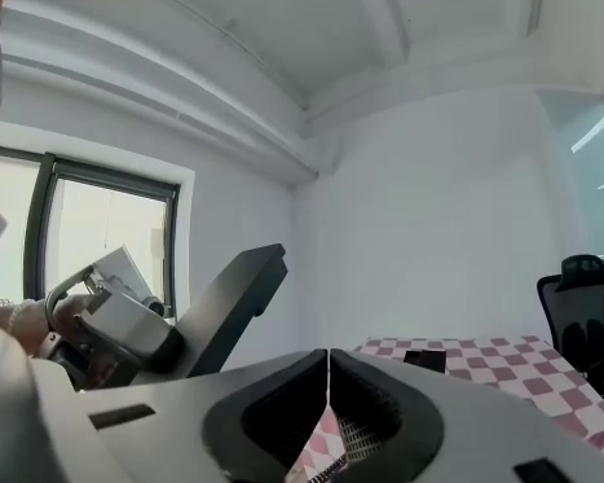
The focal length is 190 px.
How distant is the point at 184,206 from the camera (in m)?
1.24

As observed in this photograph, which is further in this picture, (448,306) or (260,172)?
(260,172)

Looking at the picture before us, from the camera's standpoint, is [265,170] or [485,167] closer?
[485,167]

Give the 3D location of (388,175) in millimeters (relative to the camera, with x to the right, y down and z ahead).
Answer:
(677, -534, 1421)

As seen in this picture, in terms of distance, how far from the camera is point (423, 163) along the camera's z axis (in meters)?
1.25

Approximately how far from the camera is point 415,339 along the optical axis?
739 mm

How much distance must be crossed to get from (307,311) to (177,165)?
1577 mm

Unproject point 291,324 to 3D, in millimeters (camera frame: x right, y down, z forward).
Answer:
(-110, 790, 1782)

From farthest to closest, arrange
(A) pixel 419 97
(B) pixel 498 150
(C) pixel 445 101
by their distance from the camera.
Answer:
1. (A) pixel 419 97
2. (C) pixel 445 101
3. (B) pixel 498 150

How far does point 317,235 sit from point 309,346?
1.08m

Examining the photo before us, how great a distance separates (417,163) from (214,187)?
1.51m

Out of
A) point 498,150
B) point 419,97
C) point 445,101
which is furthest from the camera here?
point 419,97

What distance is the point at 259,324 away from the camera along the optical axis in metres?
1.51

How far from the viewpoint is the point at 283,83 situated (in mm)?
1977

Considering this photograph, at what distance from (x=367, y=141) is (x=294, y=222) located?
1.02 meters

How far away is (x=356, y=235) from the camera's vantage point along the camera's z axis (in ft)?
5.09

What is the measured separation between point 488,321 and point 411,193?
42.22 inches

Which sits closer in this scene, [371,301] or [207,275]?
[207,275]

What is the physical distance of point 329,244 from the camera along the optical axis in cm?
169.9

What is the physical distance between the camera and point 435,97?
3.944 ft

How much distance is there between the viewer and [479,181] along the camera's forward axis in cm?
100.9

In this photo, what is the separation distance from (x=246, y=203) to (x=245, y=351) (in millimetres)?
1149

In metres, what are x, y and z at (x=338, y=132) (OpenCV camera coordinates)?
(0.331, -1.064, 1.755)
